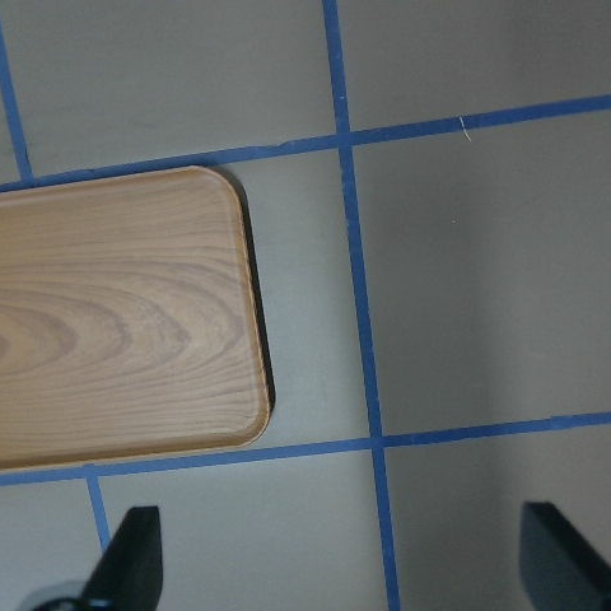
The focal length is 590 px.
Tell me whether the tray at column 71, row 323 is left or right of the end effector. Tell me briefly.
It's left for the tray at column 71, row 323.

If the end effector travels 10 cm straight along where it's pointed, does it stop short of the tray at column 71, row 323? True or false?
True.

